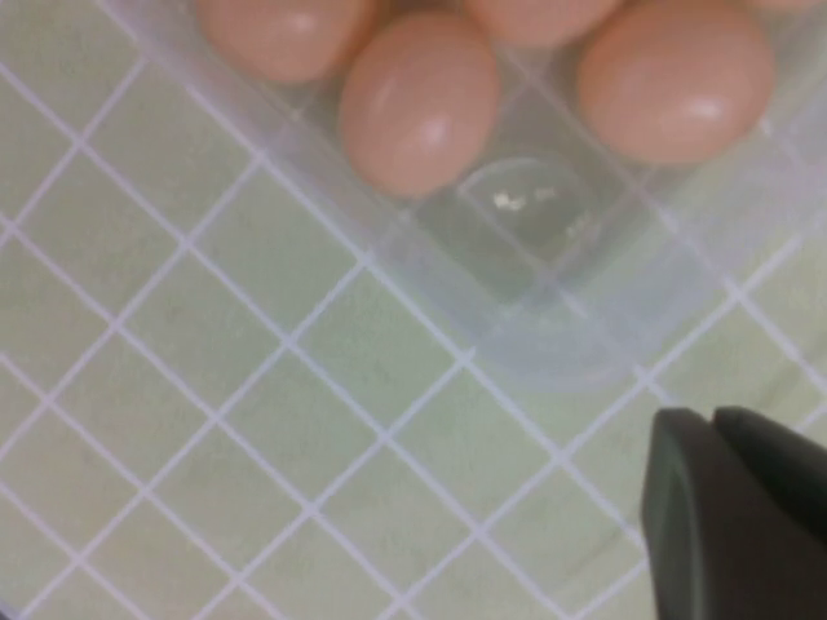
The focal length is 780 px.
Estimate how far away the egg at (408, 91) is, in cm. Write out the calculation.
Physical span ≈ 4.5 cm
Edges: (356, 59), (485, 140)
Apparent span = √((485 − 356)² + (140 − 59)²) = 152 px
Distance from the camera = focal length × physical span ÷ apparent span = 780 × 4.5 ÷ 152 = 23.1 cm
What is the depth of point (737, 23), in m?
0.214
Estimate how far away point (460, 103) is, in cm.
22.4
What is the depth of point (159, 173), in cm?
27.7
